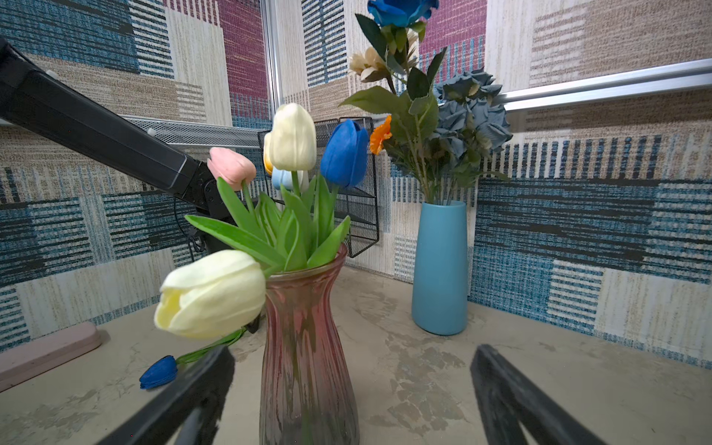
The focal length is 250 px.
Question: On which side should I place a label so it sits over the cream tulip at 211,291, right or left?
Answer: Left

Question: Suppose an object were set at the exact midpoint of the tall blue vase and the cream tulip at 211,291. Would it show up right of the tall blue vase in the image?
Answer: No

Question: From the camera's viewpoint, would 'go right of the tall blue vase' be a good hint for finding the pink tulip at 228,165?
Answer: No

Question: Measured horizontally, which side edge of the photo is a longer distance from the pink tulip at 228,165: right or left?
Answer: Right

